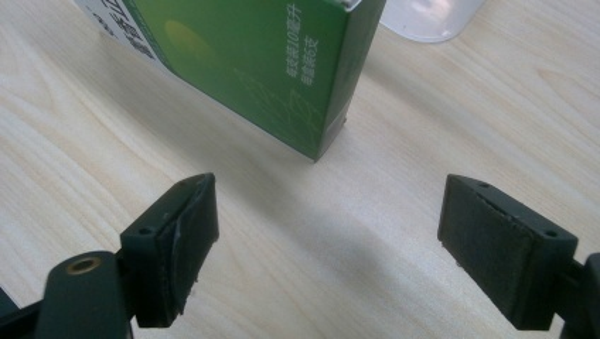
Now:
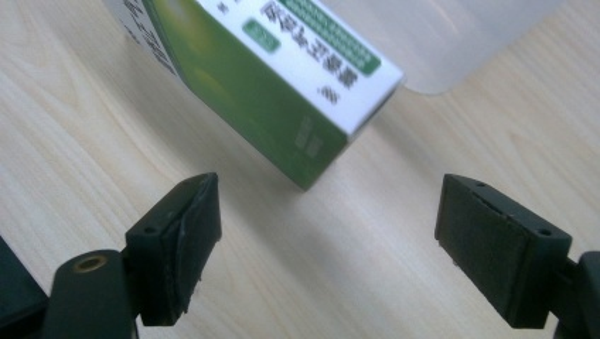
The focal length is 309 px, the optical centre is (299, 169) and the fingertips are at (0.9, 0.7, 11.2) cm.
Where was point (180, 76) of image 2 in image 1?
[158, 57]
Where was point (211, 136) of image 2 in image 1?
[201, 118]
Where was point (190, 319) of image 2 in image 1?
[189, 320]
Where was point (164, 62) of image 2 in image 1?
[141, 46]
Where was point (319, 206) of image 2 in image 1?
[333, 177]
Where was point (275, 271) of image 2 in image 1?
[293, 257]
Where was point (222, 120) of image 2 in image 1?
[211, 100]
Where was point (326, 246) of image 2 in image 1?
[348, 220]
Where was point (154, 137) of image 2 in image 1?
[139, 128]
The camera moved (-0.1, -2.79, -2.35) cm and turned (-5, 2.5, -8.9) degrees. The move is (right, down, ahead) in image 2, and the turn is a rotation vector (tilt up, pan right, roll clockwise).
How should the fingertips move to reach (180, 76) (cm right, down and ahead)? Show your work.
Match in image 1: (158, 57)
Lens distortion: small
Without the rotation = (158, 57) rotated by (5, -2.5, 8.9) degrees = (158, 0)
Parallax in y = 0 − 76 = -76 px
Pixels from centre = 0 − 169 = -169 px
Depth = (focal length × move down − pixels from centre × move ahead) ÷ parallax = (309 × (-2.79) − (-169) × (-2.35)) ÷ (-76) = (-862.11 − 397.15) ÷ (-76) = -1259.26 ÷ (-76) = 16.6 cm
Right of the camera = (x − centre x) × depth ÷ focal length = (180 − 299) × 16.6 ÷ 309 = -6.4 cm
Down from the camera = (y − centre y) × depth ÷ focal length = (76 − 169) × 16.6 ÷ 309 = -5.0 cm
From the fingertips = (right, down, depth) − fingertips = (-6.4, -5.0, 16.6) − (0.9, 0.7, 11.2) = (-7.3, -5.7, 5.4) cm
Would closing now pinch that exact spot? no
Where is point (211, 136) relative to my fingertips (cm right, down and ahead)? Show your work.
Match in image 1: (201, 118)
Lens distortion: small
Without the rotation = (201, 118) rotated by (5, -2.5, 8.9) degrees = (195, 73)
Parallax in y = 73 − 136 = -63 px
Pixels from centre = 73 − 169 = -96 px
Depth = (focal length × move down − pixels from centre × move ahead) ÷ parallax = (309 × (-2.79) − (-96) × (-2.35)) ÷ (-63) = (-862.11 − 225.6) ÷ (-63) = -1087.71 ÷ (-63) = 17.3 cm
Right of the camera = (x − centre x) × depth ÷ focal length = (211 − 299) × 17.3 ÷ 309 = -4.9 cm
Down from the camera = (y − centre y) × depth ÷ focal length = (136 − 169) × 17.3 ÷ 309 = -1.8 cm
From the fingertips = (right, down, depth) − fingertips = (-4.9, -1.8, 17.3) − (0.9, 0.7, 11.2) = (-5.8, -2.5, 6.1) cm
Would closing now pinch that exact spot? no
